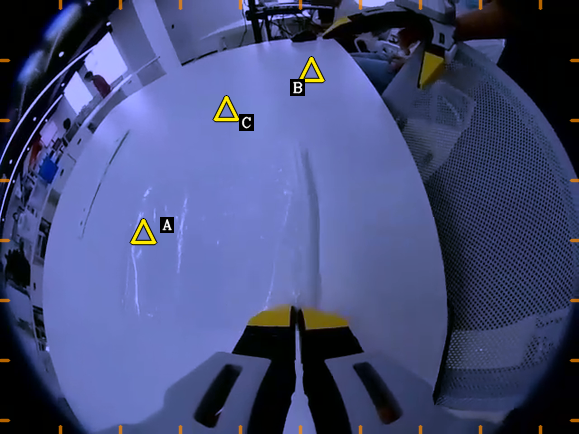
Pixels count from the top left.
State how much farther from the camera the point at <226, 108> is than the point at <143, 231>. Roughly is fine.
3 inches.
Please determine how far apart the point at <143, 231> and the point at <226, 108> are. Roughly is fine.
9 inches.
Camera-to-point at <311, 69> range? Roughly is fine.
12 inches.
